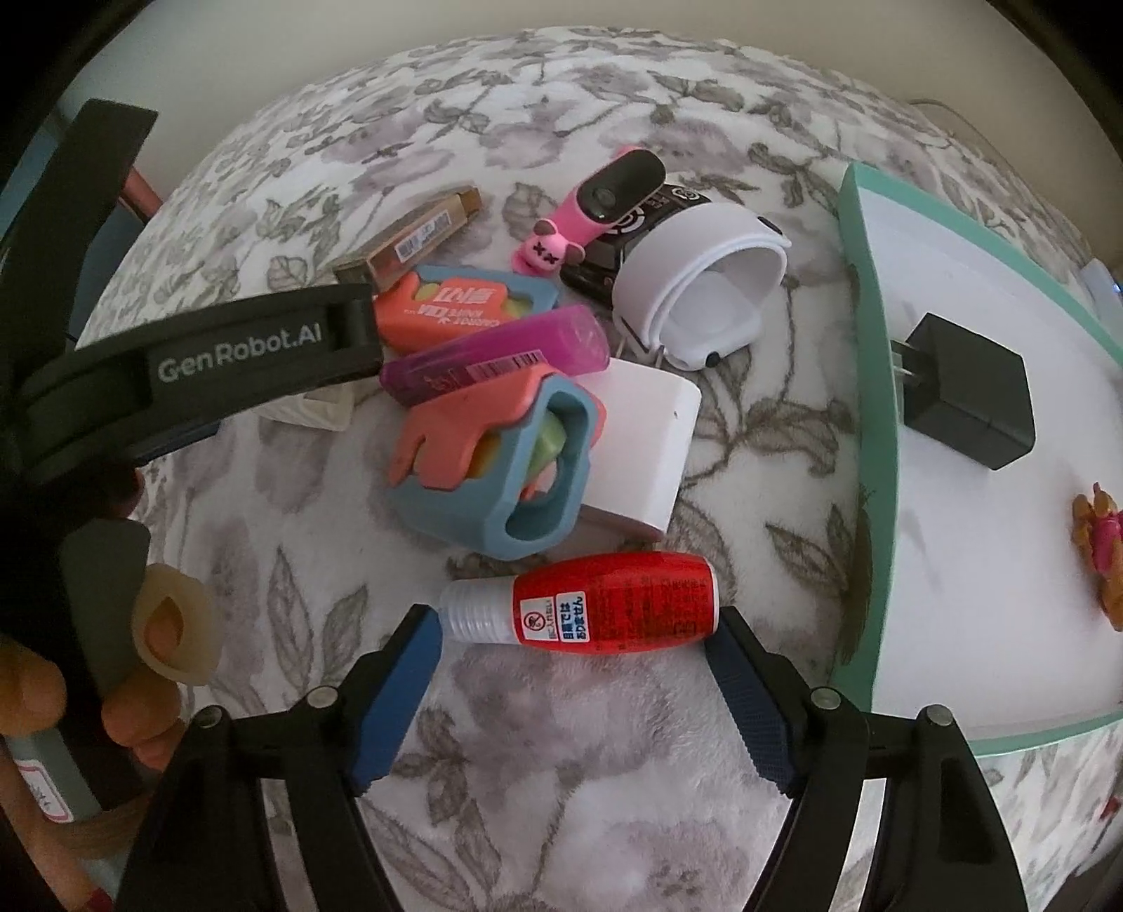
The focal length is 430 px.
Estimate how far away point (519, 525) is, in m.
0.089
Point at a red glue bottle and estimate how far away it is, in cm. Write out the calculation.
Location: (604, 608)
Opposite edges: (574, 558), (582, 654)
Size in pixels = sqrt((582 - 574)^2 + (654 - 558)^2) = 96 px
Physical size: about 2.5 cm
Depth = focal length * physical size / size in pixels = 430 * 2.5 / 96 = 11.2 cm
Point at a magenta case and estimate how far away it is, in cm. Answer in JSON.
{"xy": [499, 353], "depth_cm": 10.9}
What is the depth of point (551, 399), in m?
0.087
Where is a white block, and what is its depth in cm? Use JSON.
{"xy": [644, 441], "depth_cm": 10.7}
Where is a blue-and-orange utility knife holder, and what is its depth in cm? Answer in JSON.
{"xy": [506, 455], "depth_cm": 8.5}
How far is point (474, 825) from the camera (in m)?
0.109
